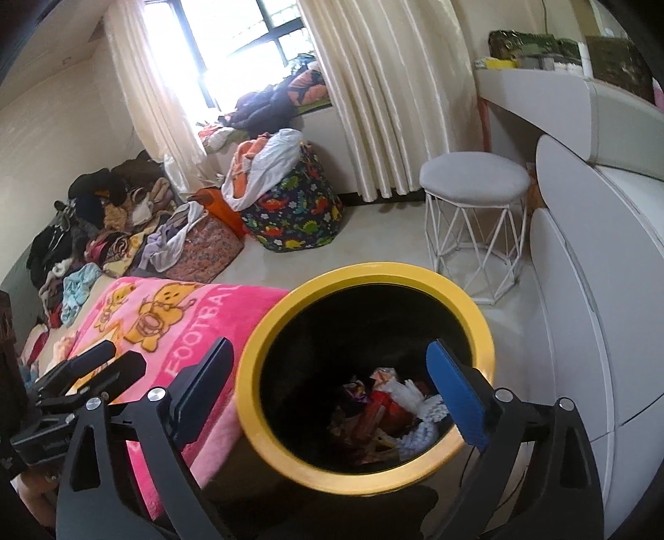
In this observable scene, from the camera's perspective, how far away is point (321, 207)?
125.4cm

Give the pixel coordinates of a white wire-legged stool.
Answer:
(473, 178)

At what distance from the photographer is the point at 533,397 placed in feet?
1.52

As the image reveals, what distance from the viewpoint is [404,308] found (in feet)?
1.07

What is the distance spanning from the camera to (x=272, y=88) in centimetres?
123.7

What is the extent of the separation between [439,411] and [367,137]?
1.15 meters

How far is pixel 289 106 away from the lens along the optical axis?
118.8 centimetres

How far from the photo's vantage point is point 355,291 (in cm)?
34.2

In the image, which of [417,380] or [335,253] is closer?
[417,380]

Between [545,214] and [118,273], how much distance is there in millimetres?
2114

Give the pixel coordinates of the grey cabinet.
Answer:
(581, 311)

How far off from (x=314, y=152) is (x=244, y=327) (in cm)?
113.5

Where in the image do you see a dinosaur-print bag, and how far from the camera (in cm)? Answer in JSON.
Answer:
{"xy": [291, 207], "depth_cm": 117.0}

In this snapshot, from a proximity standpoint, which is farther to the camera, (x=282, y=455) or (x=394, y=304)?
(x=394, y=304)

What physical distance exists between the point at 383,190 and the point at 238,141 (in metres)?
1.03

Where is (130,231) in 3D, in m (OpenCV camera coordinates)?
(-1.432, -0.290, 1.392)

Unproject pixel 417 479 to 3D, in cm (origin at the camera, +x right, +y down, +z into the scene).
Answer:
(6.4, 15.2, 13.3)

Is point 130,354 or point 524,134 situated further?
point 524,134

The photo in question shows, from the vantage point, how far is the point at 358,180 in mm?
1276

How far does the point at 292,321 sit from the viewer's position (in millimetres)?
330
